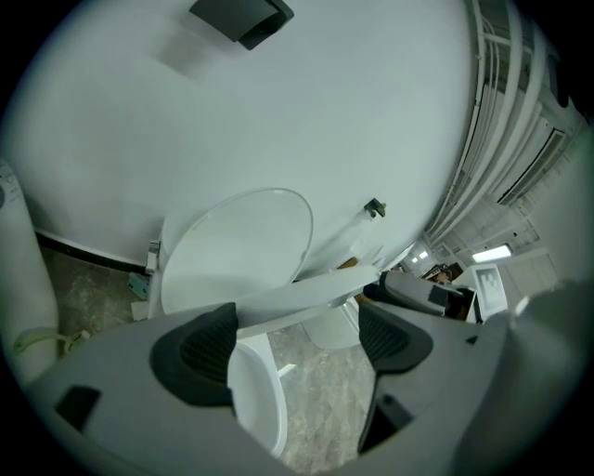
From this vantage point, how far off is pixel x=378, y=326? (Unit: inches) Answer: 3.1
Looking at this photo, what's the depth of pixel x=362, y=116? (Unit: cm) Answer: 40.6
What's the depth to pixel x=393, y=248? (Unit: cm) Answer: 261.2
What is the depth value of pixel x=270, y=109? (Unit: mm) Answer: 309
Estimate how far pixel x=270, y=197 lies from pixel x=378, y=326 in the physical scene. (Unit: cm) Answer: 23.0
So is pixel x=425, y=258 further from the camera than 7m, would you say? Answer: no
